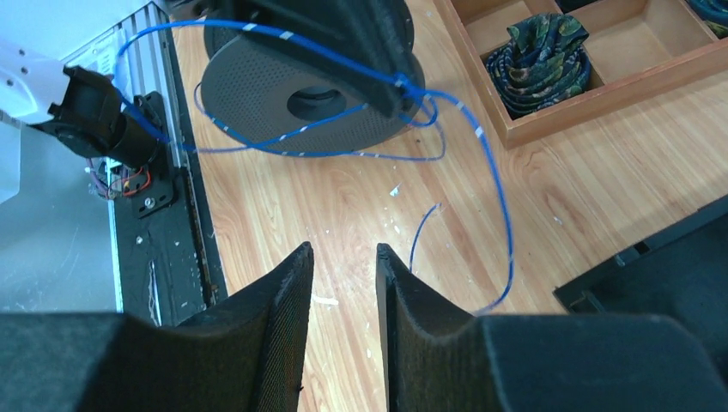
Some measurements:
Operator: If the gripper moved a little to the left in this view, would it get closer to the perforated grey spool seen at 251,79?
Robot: yes
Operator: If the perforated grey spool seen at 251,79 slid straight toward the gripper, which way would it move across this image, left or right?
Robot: right
